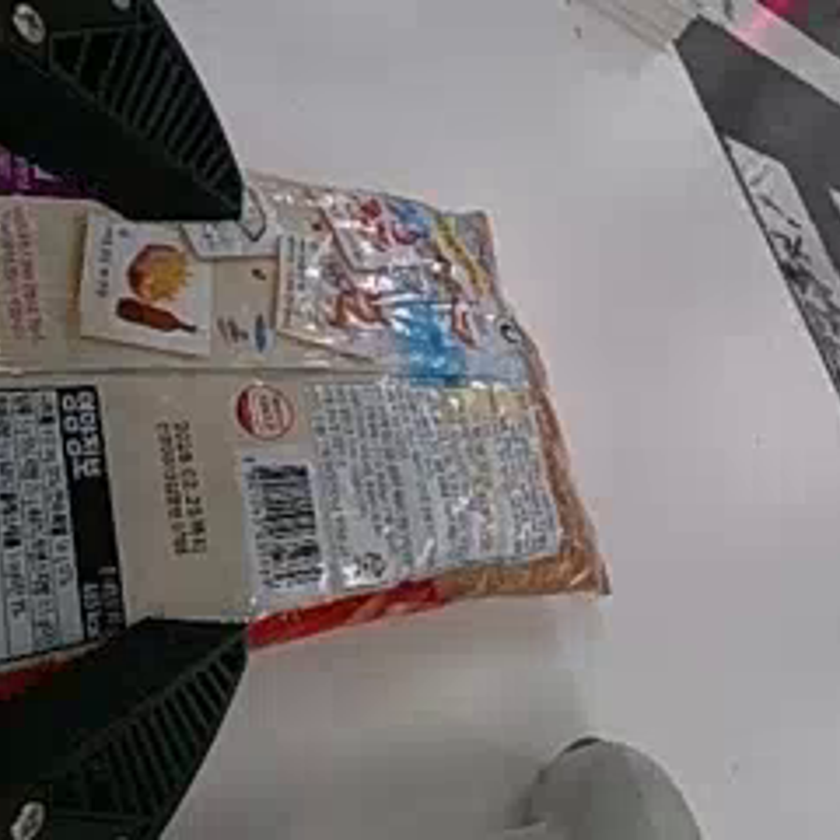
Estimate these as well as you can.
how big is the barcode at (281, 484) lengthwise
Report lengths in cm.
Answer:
3.1 centimetres
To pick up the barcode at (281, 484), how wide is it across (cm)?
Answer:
1.6 centimetres
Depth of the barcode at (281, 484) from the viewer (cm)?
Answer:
20.2 centimetres
